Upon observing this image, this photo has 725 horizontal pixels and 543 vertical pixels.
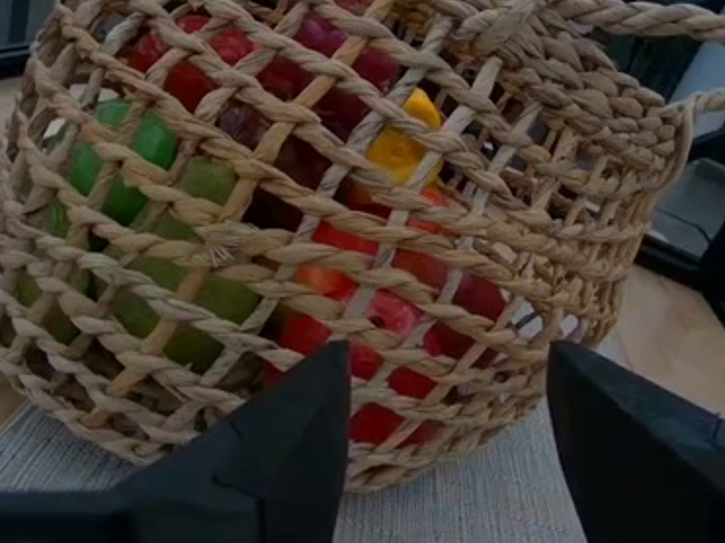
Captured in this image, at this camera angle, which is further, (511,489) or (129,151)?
(511,489)

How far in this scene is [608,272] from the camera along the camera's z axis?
0.247 m

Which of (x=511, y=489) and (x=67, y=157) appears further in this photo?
(x=511, y=489)

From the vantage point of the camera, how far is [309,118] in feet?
0.639

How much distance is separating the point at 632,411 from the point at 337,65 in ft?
0.501

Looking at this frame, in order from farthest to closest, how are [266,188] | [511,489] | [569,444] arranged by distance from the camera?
[511,489] > [266,188] > [569,444]

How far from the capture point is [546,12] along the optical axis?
0.704 feet

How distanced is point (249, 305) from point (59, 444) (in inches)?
4.64

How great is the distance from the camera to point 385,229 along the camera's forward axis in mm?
196

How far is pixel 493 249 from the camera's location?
0.220 m

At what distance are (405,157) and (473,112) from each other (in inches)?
1.08

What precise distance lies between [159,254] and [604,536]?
0.158 metres

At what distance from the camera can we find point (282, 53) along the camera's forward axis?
0.198 m

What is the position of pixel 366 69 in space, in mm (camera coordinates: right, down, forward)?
(1, -67, 207)

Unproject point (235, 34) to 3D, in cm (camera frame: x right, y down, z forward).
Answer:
(-4.1, -7.7, 20.7)

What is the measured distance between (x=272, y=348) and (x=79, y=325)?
63mm

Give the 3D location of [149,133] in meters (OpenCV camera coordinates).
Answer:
(-0.069, -0.045, 0.208)

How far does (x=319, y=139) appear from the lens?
0.636 feet

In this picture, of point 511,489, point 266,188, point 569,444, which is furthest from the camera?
point 511,489

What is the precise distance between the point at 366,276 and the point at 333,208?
0.078ft

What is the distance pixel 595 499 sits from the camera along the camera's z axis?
0.280ft

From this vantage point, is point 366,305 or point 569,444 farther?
point 366,305

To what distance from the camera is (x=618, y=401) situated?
78 millimetres
